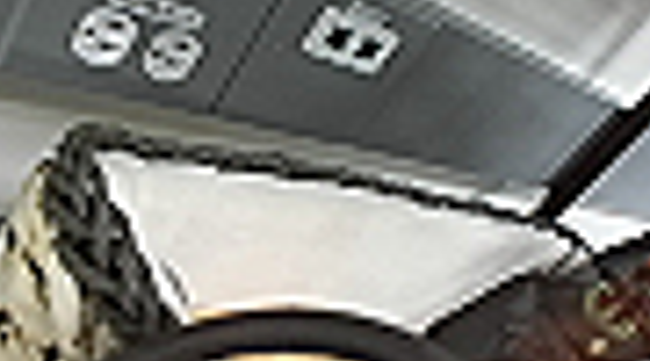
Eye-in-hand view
**Guess how far point 104,32 is from the lens. Measure in inches. Leave out the unit.**
13.6

**Guess how far point 278,104 is from the lens. Measure in inches. Leave out the unit.**
17.3

**Guess how far point 32,39 is from the lens. Measure in inches. Leave out the unit.**
13.1

**Guess how far point 393,83 is from the lens. Measure in inches. Leave out the unit.**
18.8

